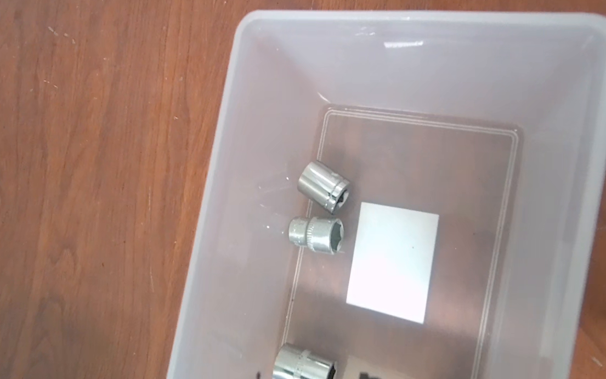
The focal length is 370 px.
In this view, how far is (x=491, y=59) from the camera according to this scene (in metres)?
0.112

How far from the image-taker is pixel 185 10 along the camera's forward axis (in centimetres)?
24.3

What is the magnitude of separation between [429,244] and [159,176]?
167mm

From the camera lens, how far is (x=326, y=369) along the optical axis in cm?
15.9

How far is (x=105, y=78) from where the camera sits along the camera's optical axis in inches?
10.49

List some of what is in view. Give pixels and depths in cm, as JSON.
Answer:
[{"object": "pale storage box", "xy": [599, 156], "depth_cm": 8.6}]

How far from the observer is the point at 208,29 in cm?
23.3

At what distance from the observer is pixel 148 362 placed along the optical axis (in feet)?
0.737

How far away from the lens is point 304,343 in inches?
7.08

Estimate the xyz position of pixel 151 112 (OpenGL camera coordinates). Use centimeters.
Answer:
(-9.8, 4.7, -24.6)

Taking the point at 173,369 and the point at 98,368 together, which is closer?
the point at 173,369

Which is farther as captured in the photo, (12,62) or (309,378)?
(12,62)

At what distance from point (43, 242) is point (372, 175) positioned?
0.801 feet

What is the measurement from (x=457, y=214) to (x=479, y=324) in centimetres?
4.4

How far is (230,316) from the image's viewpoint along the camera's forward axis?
5.67 inches

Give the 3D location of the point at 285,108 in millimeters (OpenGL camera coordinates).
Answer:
(-7, 31, -155)

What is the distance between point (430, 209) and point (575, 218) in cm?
7.7
